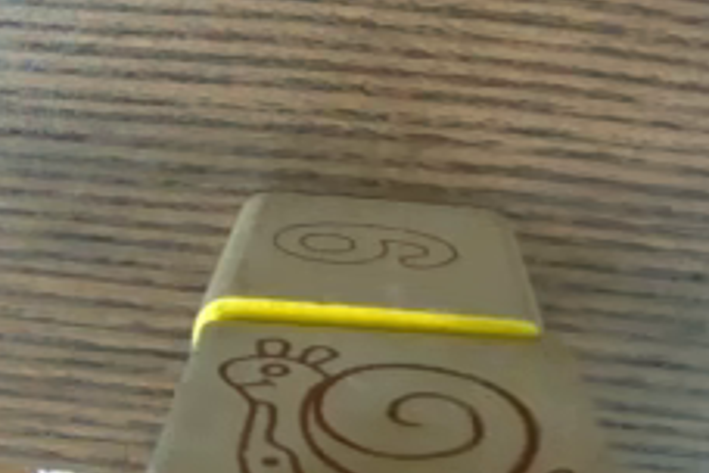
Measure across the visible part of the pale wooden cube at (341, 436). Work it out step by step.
Physical size ≈ 3.2 cm
Edges: (162, 432), (601, 444)
Size in the image = √((601 − 162)² + (444 − 432)²) = 439 px
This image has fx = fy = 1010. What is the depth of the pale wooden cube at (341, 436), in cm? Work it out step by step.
Depth = focal length × physical size / size in the image = 1010 × 3.2 / 439 = 7.4 cm
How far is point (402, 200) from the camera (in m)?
0.114
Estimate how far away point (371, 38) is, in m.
0.107
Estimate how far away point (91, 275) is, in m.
0.119
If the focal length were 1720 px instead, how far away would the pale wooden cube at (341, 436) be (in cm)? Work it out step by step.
Depth = focal length × physical size / size in the image = 1720 × 3.2 / 439 = 12.5 cm
